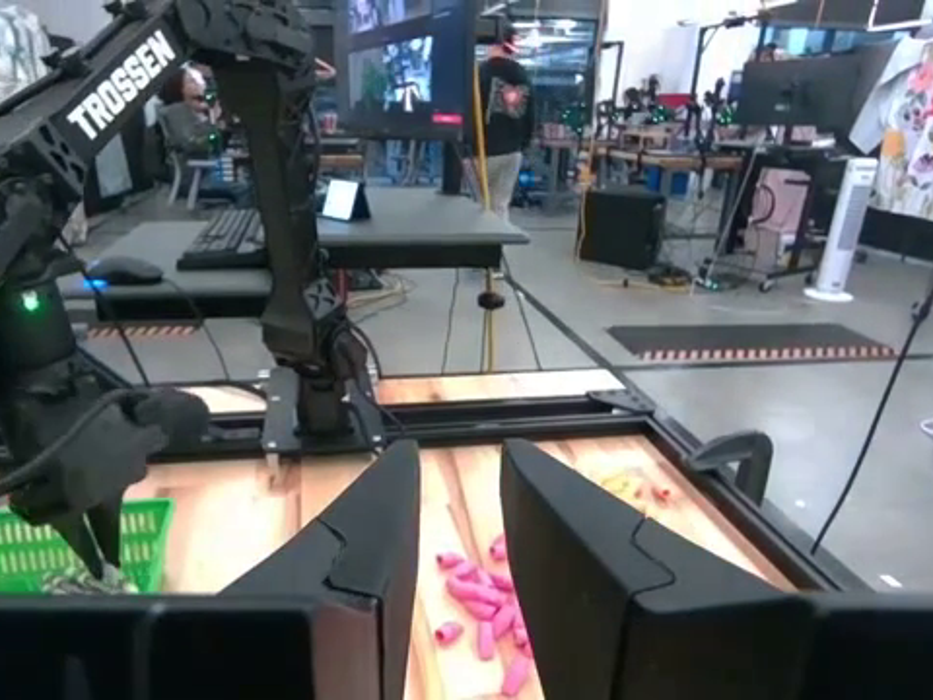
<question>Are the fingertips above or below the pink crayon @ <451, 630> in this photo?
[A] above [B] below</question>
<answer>A</answer>
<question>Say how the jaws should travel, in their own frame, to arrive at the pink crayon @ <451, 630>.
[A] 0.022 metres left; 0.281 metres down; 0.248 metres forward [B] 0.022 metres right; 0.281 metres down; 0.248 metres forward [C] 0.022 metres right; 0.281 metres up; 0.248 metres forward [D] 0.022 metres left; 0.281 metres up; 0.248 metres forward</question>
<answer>B</answer>
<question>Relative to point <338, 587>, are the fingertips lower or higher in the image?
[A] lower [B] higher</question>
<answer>B</answer>
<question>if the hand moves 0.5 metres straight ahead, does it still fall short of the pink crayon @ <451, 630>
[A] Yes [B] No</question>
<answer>B</answer>
